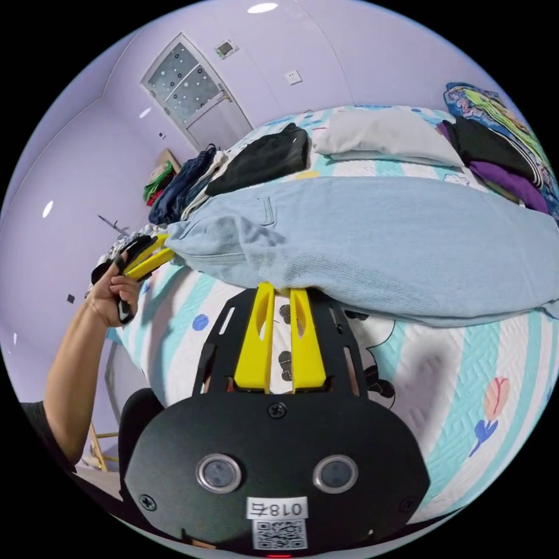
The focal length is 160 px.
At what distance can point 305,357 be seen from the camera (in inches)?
2.68

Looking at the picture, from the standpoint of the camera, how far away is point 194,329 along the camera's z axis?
0.777 ft

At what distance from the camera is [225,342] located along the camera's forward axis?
2.93 inches

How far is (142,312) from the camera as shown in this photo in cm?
34.6

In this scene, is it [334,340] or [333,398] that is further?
[334,340]

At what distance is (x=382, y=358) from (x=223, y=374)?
13.6cm

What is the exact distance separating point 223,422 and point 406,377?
0.154 meters

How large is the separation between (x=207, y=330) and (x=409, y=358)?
255 mm

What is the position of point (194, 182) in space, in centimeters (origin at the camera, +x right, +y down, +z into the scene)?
(-31.1, -36.5, 47.1)

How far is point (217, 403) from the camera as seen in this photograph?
45mm

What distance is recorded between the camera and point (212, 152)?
48.7 cm

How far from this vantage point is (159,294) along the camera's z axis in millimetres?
339

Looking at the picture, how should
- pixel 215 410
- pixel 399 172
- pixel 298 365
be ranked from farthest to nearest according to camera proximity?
pixel 399 172 > pixel 298 365 > pixel 215 410

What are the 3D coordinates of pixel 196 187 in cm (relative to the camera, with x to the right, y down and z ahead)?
(-29.5, -33.6, 46.6)

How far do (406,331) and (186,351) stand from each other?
0.293m

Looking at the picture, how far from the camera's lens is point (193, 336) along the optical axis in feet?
0.760

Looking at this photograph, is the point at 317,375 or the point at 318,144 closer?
the point at 317,375

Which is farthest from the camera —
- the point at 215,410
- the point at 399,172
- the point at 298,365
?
the point at 399,172

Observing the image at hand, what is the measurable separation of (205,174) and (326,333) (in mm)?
656

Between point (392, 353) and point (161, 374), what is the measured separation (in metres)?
0.356

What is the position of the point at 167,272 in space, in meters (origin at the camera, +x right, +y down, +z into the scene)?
(-0.299, -0.034, 0.368)

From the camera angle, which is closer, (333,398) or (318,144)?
(333,398)

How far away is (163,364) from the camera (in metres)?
0.235
